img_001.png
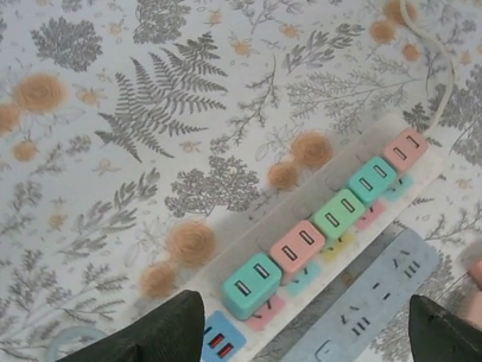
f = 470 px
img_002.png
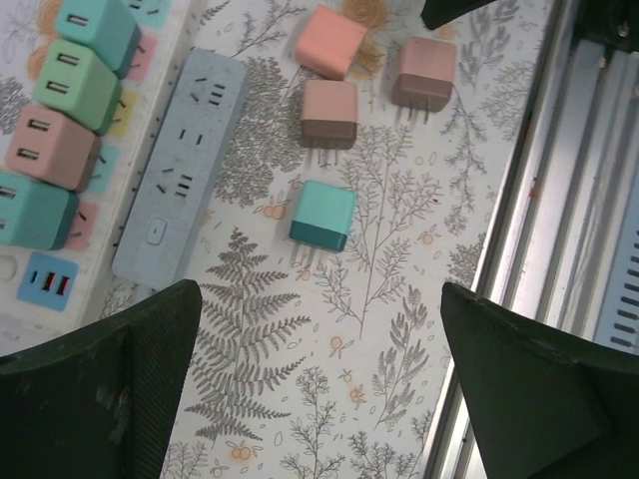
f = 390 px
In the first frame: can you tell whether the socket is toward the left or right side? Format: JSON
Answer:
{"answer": "right"}
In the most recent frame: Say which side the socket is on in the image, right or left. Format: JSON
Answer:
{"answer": "left"}
